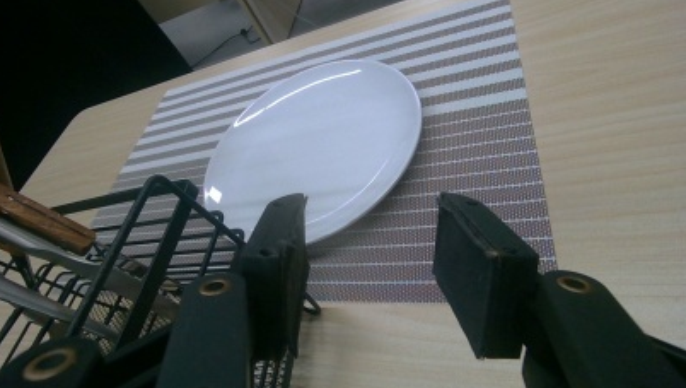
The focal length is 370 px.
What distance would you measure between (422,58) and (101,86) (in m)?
1.40

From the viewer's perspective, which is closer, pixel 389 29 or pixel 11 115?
pixel 389 29

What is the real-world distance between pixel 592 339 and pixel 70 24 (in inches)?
63.65

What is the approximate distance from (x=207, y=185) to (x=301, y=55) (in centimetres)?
19.8

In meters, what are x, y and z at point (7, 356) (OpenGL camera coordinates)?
(-0.311, -0.151, -0.336)

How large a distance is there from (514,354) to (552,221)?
165 millimetres

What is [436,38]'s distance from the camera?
352 millimetres

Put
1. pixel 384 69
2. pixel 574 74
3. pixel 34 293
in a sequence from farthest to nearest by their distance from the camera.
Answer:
1. pixel 384 69
2. pixel 574 74
3. pixel 34 293

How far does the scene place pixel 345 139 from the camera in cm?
31.5

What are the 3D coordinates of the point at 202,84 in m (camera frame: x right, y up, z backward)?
(-0.190, 0.148, -0.497)

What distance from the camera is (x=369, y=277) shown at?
23.9cm

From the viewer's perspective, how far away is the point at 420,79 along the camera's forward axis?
32.8 cm

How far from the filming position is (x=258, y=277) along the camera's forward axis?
72 mm

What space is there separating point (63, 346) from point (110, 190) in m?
0.45

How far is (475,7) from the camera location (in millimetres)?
357

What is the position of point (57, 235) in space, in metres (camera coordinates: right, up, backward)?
(-0.138, -0.020, -0.176)

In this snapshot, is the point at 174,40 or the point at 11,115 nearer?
the point at 11,115

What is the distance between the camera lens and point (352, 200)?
273 millimetres

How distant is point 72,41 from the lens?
48.58 inches

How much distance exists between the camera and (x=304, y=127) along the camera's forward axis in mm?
345

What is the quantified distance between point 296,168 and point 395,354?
0.567ft

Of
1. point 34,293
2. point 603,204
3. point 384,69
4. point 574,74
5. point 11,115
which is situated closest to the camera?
point 34,293

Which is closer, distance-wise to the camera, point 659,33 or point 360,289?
point 360,289
